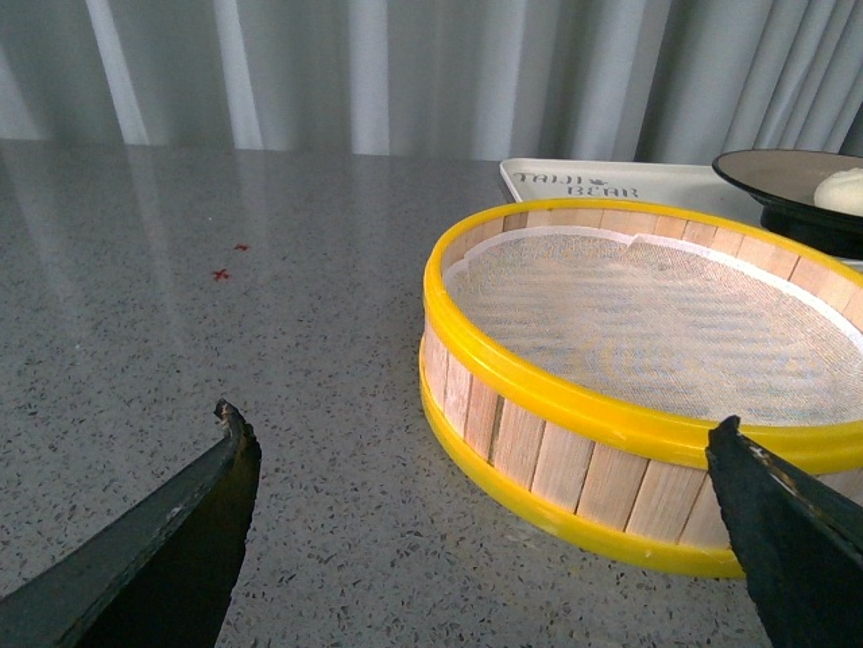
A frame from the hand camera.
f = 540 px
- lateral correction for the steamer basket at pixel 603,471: Right 0.050 metres.
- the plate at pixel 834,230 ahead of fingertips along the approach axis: 0.313 metres.
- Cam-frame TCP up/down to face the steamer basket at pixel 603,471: Down.
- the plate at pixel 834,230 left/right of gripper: Right.
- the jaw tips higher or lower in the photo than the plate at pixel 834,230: Lower.
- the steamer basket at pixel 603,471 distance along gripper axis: 0.058 metres.
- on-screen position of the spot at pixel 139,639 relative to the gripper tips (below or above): Below.
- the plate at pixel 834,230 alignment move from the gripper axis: Right 0.299 metres, down 0.067 metres.
